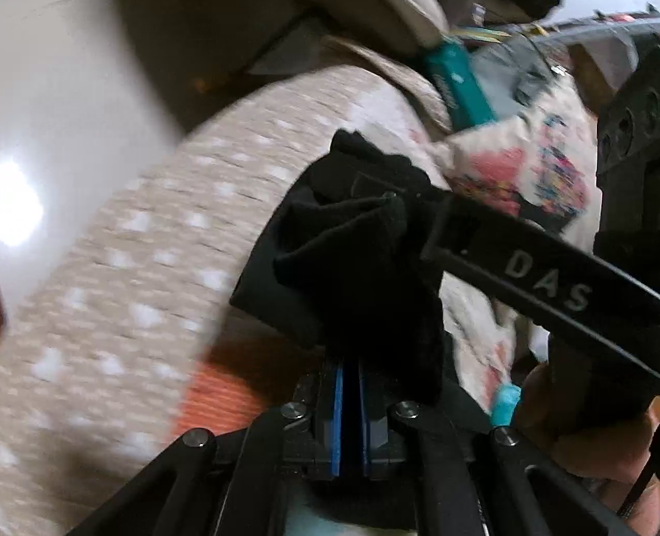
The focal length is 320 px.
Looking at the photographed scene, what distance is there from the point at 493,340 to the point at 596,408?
547 millimetres

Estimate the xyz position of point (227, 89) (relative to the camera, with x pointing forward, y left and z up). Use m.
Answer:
(0.516, 0.200, 0.337)

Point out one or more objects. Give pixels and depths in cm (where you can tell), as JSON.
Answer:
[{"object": "teal box", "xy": [460, 86], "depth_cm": 43.5}, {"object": "black pants", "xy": [352, 246]}, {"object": "printed pillow", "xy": [533, 163], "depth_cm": 41.7}]

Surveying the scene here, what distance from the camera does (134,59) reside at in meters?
0.42

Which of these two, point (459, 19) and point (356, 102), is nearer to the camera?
point (356, 102)

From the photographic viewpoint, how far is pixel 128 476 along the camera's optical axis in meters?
0.09

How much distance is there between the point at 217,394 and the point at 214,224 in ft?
0.31

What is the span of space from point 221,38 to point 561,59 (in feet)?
3.15

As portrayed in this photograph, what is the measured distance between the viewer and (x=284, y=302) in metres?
0.12

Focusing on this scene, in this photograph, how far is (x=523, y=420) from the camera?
3.81 inches

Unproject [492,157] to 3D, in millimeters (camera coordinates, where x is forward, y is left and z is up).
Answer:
(423, -248, 170)

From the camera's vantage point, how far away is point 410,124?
0.40 meters

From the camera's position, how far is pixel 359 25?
35.4cm

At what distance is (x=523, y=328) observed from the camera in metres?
0.69

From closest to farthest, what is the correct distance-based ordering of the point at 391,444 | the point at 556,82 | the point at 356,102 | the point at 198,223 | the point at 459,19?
1. the point at 391,444
2. the point at 198,223
3. the point at 356,102
4. the point at 556,82
5. the point at 459,19

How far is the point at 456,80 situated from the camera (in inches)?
16.83

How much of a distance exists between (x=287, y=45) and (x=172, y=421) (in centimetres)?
65.5
